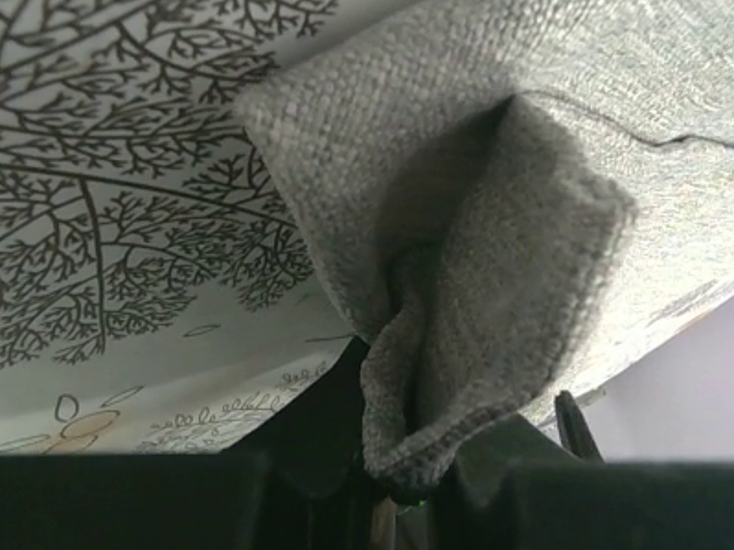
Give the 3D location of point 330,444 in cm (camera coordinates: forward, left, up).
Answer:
(8.1, 0.4, -1.9)

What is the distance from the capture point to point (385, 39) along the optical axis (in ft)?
0.229

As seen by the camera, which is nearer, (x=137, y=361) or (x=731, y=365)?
(x=137, y=361)

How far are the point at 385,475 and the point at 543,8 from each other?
5.6cm

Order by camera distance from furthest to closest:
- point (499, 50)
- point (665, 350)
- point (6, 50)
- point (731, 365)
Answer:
point (665, 350) > point (731, 365) > point (499, 50) > point (6, 50)

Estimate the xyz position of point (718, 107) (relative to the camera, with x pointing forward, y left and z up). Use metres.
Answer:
(0.120, -0.061, 0.029)

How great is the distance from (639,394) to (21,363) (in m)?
0.683

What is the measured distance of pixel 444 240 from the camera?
0.338ft

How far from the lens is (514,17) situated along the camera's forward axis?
0.240 feet

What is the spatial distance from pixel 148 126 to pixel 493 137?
0.140ft

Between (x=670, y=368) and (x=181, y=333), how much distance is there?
644 mm

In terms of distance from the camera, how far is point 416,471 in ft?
0.278

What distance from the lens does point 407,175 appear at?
0.286 ft

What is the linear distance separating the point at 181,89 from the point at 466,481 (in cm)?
4.4

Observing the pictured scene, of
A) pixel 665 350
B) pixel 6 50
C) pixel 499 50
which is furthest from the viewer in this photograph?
pixel 665 350

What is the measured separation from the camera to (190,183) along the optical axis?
7.8 centimetres

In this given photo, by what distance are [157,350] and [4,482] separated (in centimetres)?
7.9

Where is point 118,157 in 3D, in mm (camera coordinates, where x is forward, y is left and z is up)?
(69, 23, 11)

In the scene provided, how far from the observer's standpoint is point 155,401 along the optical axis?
0.130m

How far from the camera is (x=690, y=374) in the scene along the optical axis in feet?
2.140

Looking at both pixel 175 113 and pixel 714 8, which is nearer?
pixel 175 113

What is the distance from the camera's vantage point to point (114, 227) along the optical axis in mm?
78

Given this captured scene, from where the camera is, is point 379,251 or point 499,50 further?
point 379,251
